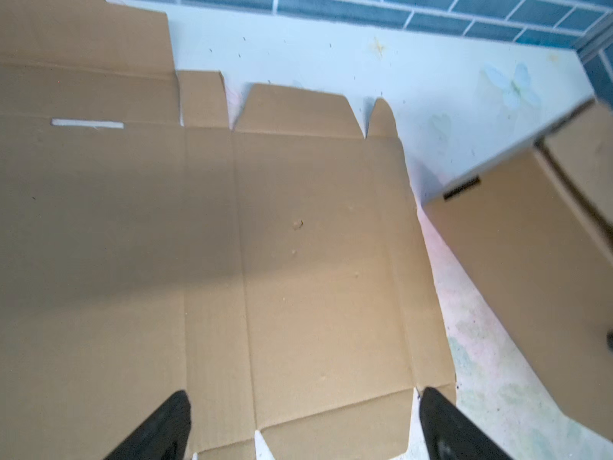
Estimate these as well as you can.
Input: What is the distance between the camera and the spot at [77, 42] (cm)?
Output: 24.8
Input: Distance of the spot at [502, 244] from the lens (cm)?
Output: 25.4
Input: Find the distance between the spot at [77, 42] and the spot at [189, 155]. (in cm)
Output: 13.1
